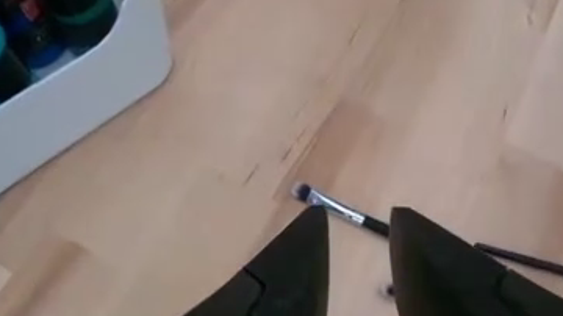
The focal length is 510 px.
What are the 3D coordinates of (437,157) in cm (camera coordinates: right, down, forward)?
(8.6, 0.0, 27.4)

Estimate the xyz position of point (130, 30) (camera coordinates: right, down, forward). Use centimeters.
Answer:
(-7.1, -6.1, 24.4)

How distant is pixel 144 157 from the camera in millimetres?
277

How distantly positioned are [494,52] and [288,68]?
5.08 inches

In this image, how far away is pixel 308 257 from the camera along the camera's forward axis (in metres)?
0.080

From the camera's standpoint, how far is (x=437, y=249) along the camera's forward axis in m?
0.081

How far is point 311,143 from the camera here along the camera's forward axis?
279 millimetres

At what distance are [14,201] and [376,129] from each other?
194 millimetres

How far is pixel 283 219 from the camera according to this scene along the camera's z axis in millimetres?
260

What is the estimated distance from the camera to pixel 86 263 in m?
0.252

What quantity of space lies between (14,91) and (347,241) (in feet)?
0.569

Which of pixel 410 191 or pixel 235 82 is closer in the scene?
pixel 410 191

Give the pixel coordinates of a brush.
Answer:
(338, 213)

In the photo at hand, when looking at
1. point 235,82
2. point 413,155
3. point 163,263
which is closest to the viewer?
point 163,263

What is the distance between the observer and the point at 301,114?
0.943 feet

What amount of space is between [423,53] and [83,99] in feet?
0.638

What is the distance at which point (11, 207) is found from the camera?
266mm

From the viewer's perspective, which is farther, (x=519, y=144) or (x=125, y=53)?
(x=519, y=144)
